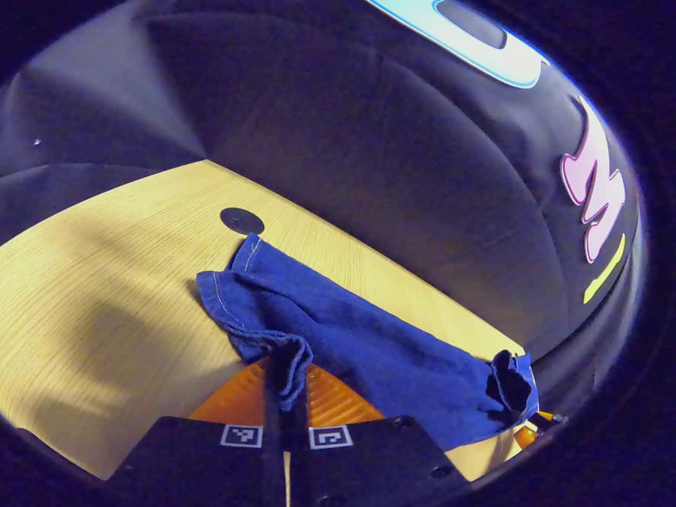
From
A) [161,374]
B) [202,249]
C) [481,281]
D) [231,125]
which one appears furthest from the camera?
[481,281]

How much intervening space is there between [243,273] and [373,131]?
9.26 inches

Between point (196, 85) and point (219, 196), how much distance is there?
20.2cm

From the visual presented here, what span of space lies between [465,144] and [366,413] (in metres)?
0.317

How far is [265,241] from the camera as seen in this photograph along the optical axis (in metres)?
0.252

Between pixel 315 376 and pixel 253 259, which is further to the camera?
pixel 253 259

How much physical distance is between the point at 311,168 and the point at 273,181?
6.8 cm

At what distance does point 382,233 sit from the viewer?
367mm

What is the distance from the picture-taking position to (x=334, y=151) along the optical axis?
282mm

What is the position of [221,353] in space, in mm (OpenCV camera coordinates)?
(-73, 76, 131)

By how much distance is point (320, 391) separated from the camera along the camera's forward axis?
99 millimetres

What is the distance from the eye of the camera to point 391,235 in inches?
14.43

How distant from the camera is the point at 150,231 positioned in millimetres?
167

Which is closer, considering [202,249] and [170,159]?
[202,249]

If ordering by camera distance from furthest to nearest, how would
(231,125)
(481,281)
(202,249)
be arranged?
(481,281) > (231,125) > (202,249)

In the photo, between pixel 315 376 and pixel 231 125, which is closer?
pixel 315 376

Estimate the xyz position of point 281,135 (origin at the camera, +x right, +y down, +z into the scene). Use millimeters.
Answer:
(-66, -177, 273)

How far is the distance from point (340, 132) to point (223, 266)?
0.734ft

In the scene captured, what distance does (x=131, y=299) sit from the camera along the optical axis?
0.374 ft

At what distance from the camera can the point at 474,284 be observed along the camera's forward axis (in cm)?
41.1

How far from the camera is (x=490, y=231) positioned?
12.76 inches

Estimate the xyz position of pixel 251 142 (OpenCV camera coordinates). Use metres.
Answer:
(-0.113, -0.179, 0.287)

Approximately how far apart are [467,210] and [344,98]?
23.4cm
